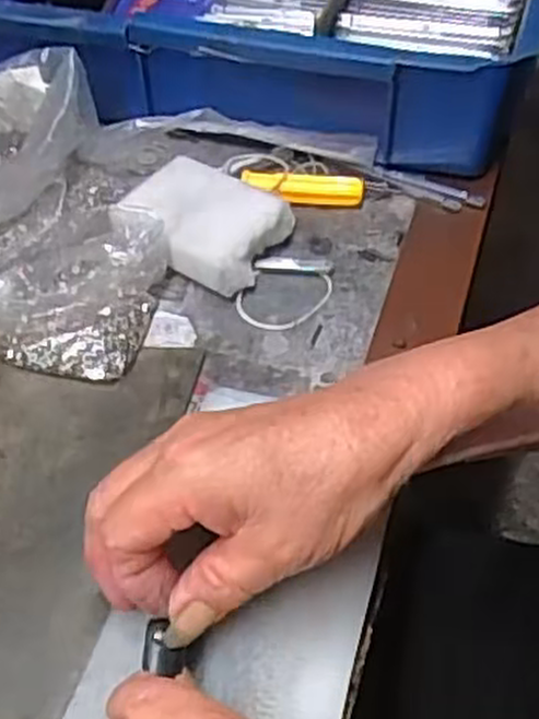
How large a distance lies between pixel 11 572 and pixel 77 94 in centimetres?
27.0

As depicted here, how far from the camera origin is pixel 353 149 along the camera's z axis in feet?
1.651

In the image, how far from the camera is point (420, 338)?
42.4 centimetres

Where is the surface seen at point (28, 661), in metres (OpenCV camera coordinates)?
(-0.092, 0.115, 0.320)

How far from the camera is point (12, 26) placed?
50.3 centimetres

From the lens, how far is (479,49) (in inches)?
19.08

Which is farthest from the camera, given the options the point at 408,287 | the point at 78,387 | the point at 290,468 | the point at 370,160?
the point at 370,160

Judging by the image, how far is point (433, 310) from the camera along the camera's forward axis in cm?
43.2

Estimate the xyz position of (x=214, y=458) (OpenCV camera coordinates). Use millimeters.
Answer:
(-17, 31, 270)

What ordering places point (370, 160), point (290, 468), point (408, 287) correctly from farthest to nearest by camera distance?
point (370, 160)
point (408, 287)
point (290, 468)

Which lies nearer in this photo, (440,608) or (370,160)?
(440,608)

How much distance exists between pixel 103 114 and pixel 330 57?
0.501 feet

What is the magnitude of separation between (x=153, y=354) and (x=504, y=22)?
0.275 m

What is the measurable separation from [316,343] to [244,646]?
16.5 cm

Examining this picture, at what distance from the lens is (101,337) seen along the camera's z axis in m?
0.417

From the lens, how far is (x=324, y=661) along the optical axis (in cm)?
30.9

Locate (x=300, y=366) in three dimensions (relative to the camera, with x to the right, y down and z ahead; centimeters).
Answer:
(1.4, 0.4, 41.9)

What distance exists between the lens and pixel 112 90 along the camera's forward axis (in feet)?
1.699

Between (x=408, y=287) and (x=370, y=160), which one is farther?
(x=370, y=160)

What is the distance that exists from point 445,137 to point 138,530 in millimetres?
312

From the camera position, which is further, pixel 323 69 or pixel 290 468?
pixel 323 69

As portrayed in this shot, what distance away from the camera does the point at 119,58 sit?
0.499 meters

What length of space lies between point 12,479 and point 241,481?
0.151 m
